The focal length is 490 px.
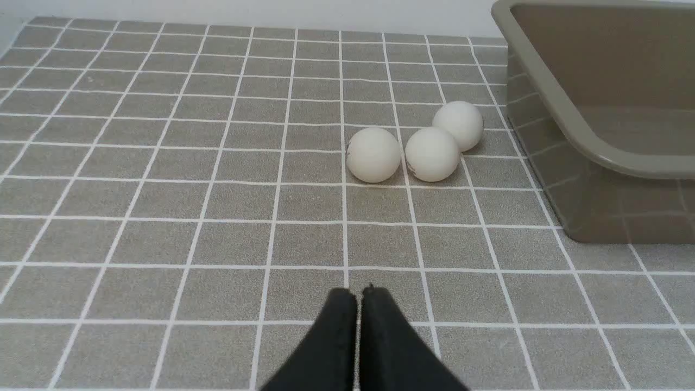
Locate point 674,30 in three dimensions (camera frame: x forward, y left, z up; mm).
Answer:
(420, -278, 146)

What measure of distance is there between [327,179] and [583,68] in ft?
0.820

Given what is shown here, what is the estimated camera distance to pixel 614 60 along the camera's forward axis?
1.410ft

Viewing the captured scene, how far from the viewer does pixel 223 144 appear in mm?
389

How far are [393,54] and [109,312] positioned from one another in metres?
0.381

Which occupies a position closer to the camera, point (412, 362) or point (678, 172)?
point (412, 362)

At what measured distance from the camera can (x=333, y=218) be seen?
33.7 centimetres

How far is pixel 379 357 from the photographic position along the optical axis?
84 mm

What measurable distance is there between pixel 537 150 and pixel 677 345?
0.154m

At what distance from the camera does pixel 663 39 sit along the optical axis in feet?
1.388

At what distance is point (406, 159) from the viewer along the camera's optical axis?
1.232 feet

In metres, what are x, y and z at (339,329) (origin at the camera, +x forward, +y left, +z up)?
(0.093, 0.002, -0.024)

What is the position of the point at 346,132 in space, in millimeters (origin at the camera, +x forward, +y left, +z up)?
(413, 3, 59)

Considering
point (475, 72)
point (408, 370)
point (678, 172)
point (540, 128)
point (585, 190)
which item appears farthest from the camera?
point (475, 72)

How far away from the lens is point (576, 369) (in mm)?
267

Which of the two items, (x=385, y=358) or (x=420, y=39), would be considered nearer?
(x=385, y=358)

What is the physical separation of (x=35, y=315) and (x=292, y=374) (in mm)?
249

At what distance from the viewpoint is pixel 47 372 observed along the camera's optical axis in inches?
9.54

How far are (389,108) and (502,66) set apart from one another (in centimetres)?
16.0

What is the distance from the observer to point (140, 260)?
0.298 metres

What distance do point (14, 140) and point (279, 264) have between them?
0.236 metres

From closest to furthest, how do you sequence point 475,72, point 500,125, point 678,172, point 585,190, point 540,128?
point 678,172, point 585,190, point 540,128, point 500,125, point 475,72

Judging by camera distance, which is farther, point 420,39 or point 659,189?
point 420,39
